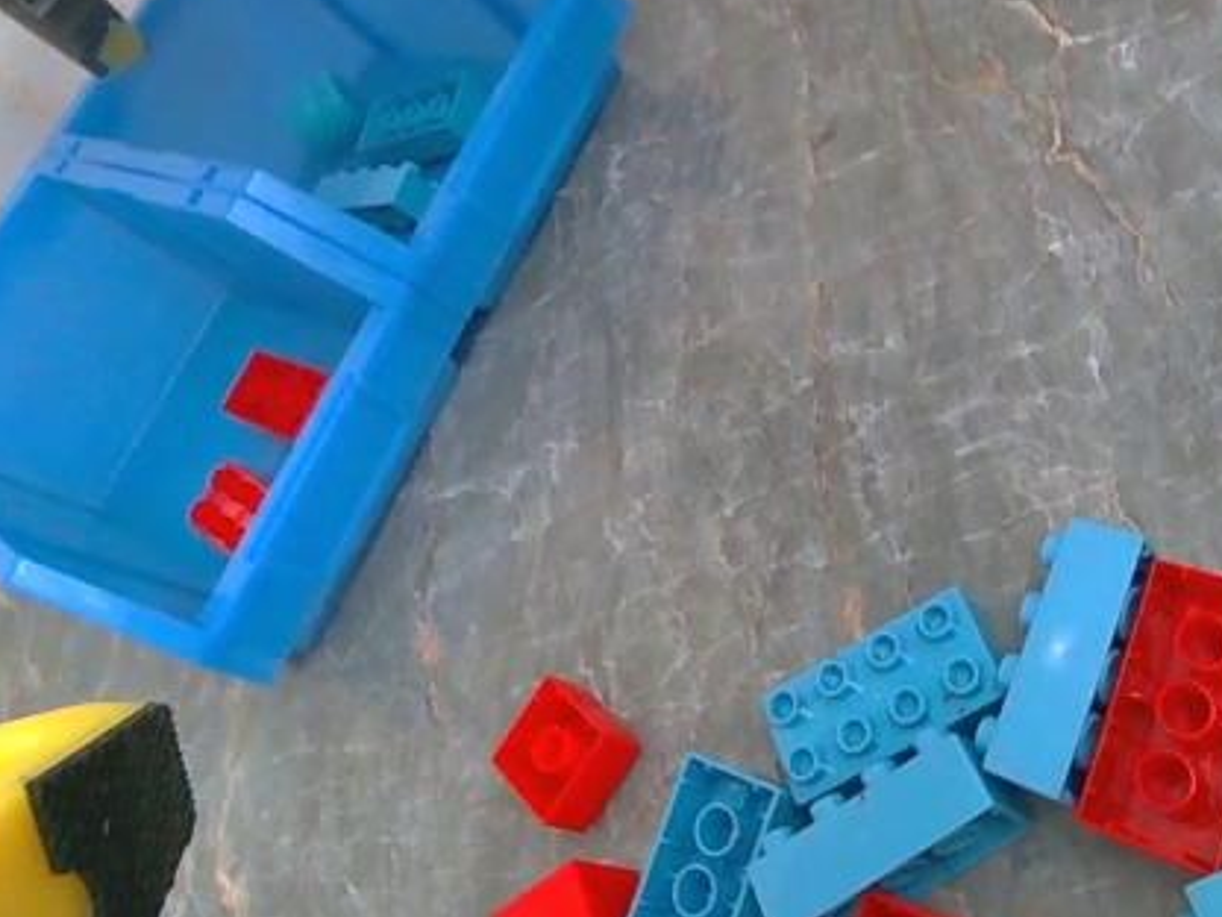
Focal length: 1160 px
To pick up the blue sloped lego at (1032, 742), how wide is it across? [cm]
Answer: about 2.0 centimeters
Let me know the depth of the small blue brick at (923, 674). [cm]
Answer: about 29.7 centimeters
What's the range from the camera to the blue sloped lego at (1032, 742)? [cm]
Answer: about 26.2 centimeters
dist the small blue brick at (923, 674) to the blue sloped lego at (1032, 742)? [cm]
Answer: about 4.0 centimeters
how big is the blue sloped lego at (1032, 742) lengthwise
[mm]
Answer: about 62 millimeters
